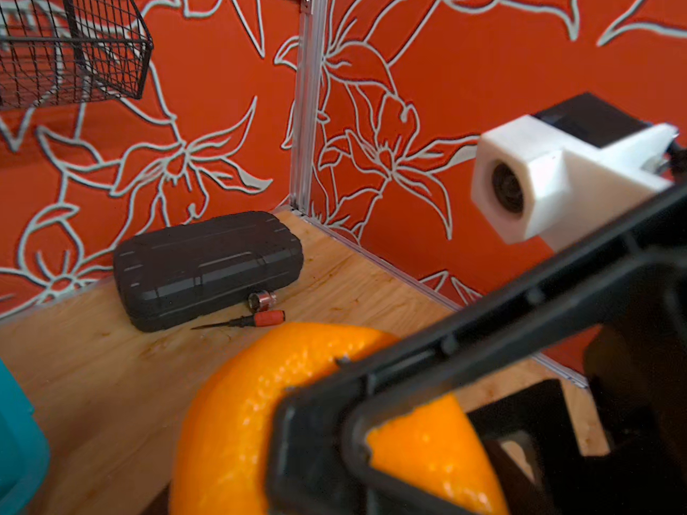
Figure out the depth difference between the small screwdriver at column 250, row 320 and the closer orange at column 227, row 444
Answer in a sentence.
The depth of the small screwdriver at column 250, row 320 minus the depth of the orange at column 227, row 444 comes out to 44.0 cm.
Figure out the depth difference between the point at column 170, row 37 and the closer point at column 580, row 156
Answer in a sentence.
The depth of the point at column 170, row 37 minus the depth of the point at column 580, row 156 comes out to 38.9 cm.
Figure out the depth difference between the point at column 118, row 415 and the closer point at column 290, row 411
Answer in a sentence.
The depth of the point at column 118, row 415 minus the depth of the point at column 290, row 411 comes out to 32.3 cm.
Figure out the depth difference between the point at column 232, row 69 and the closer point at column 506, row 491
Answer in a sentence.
The depth of the point at column 232, row 69 minus the depth of the point at column 506, row 491 comes out to 51.4 cm.
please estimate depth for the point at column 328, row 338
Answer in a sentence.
Judging by eye, the point at column 328, row 338 is 7.6 cm from the camera.
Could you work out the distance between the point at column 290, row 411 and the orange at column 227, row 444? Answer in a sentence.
The orange at column 227, row 444 lies at a distance from the point at column 290, row 411 of about 1.2 cm.
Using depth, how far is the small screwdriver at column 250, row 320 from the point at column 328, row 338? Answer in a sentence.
Measured in 3D, the distance from the small screwdriver at column 250, row 320 to the point at column 328, row 338 is 44.8 cm.
